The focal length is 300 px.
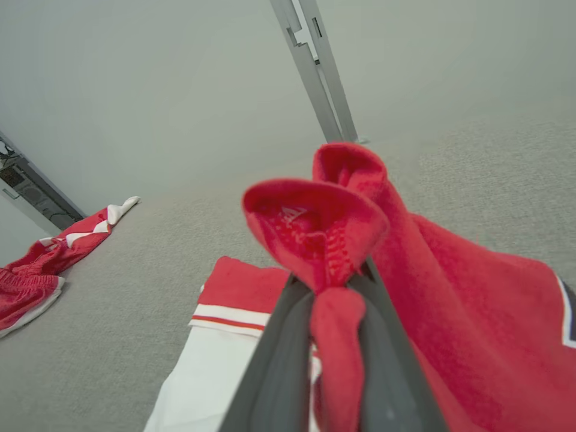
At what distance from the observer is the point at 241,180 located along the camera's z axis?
0.454 m

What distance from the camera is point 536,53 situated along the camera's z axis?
0.480 m

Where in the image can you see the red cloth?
(478,311)

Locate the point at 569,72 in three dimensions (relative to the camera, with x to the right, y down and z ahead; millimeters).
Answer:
(525, -271, 481)

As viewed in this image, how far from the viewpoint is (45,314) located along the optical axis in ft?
1.297

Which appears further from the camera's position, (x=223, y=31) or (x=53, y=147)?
(x=53, y=147)

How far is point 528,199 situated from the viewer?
0.656 feet

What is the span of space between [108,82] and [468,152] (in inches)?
33.44

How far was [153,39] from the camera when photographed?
2.221 feet

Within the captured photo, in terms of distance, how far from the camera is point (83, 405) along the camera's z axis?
252mm

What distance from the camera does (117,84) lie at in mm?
775

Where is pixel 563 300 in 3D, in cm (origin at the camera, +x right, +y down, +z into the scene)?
(13.5, 4.2, 12.8)

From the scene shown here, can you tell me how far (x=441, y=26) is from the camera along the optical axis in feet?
1.649

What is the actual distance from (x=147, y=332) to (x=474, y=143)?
1.189 ft

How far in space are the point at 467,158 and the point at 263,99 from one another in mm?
532

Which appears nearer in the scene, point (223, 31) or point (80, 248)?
point (80, 248)

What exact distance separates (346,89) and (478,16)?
0.885 feet

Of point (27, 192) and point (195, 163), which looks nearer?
point (195, 163)
